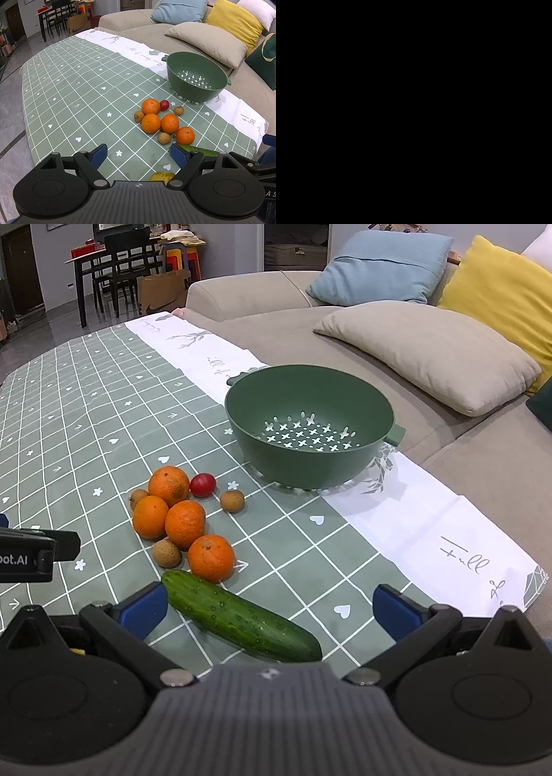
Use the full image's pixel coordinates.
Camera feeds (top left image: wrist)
The empty green colander bowl @ 179,81 is how far from the camera?
302 millimeters.
Determine the distance from the table @ 69,89 to point 148,43.
451 millimeters.
is the yellow rough-skinned fruit @ 161,176 behind the table @ 69,89 depth-wise
(Y/N)
N.
camera to point 88,147 distance pls
272 millimeters.
camera to point 146,179 distance pls
236 millimeters.
Depth of point 129,95 minus depth of point 185,142?
110 millimeters.
What's the depth of point 91,98 in this frame?
357 millimeters.
How far does the empty green colander bowl @ 179,81 sit from the yellow rough-skinned fruit @ 161,176?
224 millimeters.
